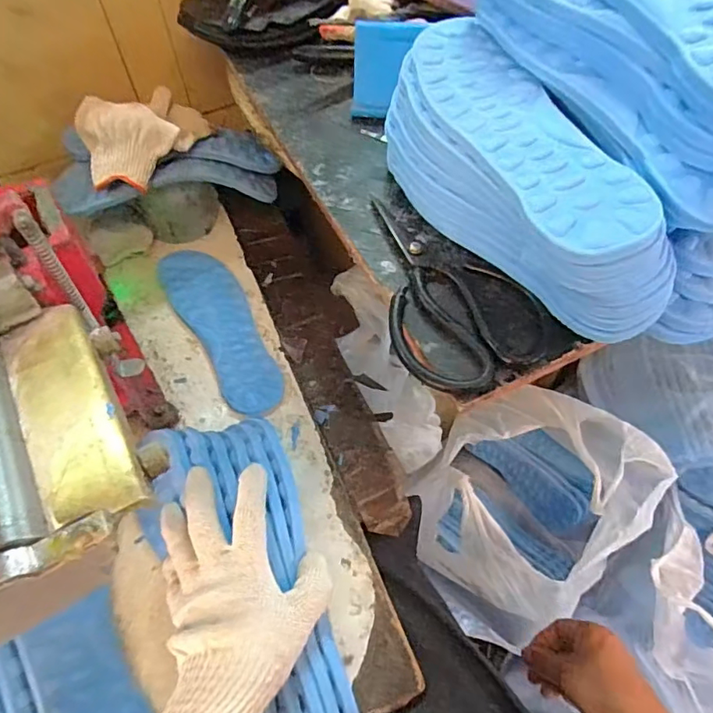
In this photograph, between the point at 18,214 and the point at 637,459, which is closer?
the point at 18,214

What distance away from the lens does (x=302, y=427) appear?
51.3 centimetres

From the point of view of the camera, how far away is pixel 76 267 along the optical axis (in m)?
0.387

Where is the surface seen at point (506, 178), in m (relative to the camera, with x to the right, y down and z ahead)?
(0.087, -0.103, 0.302)

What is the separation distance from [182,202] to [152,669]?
47.2 centimetres

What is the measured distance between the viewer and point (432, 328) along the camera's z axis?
1.183 ft

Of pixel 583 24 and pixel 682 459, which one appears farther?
pixel 682 459

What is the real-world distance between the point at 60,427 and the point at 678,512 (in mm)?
771

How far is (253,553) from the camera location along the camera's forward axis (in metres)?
0.363

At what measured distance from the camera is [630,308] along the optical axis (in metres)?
0.312

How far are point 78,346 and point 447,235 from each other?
265 mm

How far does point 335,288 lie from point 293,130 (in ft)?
0.633

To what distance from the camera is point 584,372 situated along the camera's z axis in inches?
34.93

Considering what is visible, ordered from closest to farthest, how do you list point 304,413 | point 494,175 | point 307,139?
1. point 494,175
2. point 307,139
3. point 304,413

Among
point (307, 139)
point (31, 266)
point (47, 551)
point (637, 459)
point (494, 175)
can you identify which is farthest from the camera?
point (637, 459)

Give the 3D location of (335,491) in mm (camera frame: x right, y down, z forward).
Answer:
(-19, 123, 478)

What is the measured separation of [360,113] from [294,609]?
0.415 m

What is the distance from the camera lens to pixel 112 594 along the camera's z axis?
1.434ft

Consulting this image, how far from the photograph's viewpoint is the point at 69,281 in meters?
0.363

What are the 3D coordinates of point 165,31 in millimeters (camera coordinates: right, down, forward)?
(-221, -377, 607)

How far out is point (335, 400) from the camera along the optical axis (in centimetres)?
55.2

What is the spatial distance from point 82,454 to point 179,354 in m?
0.296

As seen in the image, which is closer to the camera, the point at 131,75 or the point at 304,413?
the point at 304,413
